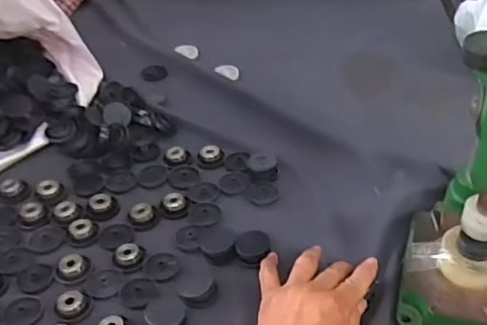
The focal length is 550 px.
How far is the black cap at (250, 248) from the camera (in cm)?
53.0
